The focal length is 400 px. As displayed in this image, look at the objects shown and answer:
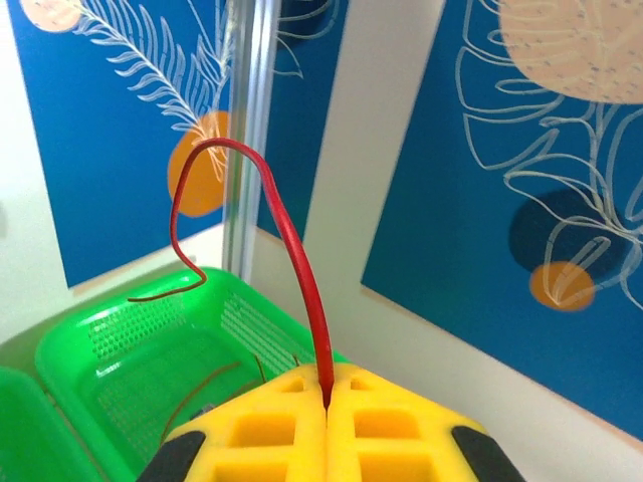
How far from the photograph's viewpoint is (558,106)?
380mm

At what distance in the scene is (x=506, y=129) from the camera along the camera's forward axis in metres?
0.41

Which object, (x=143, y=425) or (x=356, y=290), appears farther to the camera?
(x=356, y=290)

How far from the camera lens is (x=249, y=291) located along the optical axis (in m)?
0.57

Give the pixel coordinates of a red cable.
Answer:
(291,246)

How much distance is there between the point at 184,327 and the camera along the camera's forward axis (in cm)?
60.3

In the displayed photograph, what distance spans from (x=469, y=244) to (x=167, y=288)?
41.4cm

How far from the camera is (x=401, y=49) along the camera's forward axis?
1.454 ft

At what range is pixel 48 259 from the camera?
44.0 centimetres

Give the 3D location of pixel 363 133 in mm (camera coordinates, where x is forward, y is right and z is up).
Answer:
(506, 53, 137)

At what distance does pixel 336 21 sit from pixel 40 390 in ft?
1.70

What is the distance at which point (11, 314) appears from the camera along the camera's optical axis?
43.2 centimetres

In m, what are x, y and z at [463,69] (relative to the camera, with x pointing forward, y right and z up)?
(0.415, 0.150, 0.181)

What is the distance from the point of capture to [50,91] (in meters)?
0.37

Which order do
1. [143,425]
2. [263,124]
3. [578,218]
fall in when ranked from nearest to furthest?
[578,218]
[143,425]
[263,124]

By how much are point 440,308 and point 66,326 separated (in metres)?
0.47

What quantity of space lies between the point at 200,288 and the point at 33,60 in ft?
1.15
